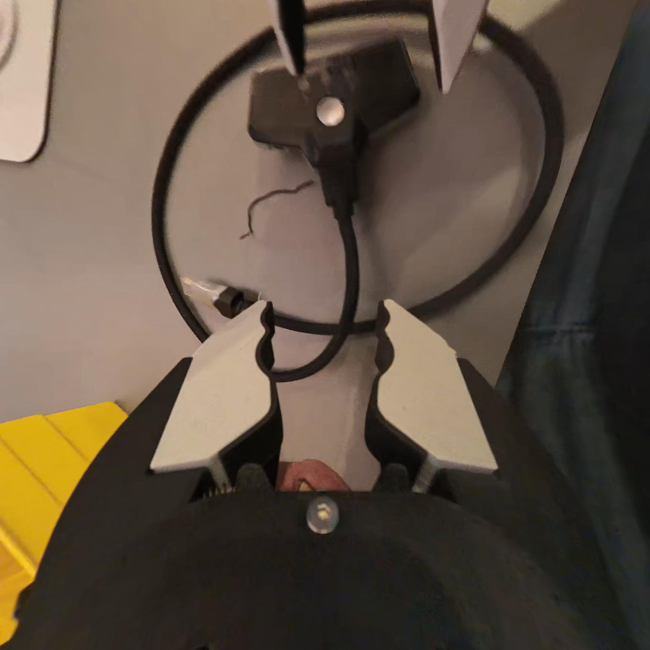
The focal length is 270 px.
The plug at (207, 290) and the switch at (281, 109): which of them is farther from the lens?
[1] the plug
[2] the switch

1

distance camera the yellow bin at (52, 457)
[1] 342 mm
[2] 172 mm

2

Depth estimate for the point at (253, 186), please.
[1] 196 mm
[2] 109 mm

1

From where the camera sits, does the point at (211, 406) lie nearer than the point at (525, 361)?
[1] Yes
[2] No

1

what depth is the point at (353, 388) at
[1] 185 mm
[2] 99 mm

1

